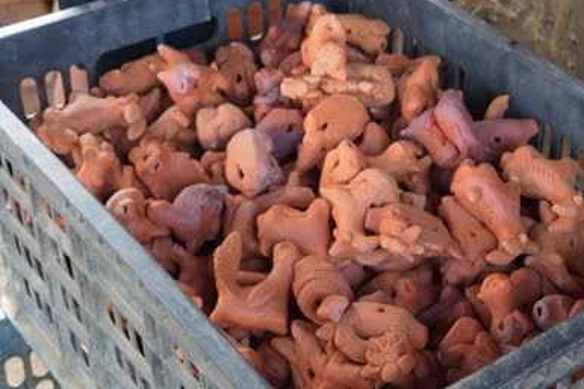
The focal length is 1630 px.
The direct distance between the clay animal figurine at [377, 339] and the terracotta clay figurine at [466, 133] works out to 19.2cm.
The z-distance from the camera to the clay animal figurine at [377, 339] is 92.1cm.
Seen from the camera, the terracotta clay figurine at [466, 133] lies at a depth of 105.8cm.
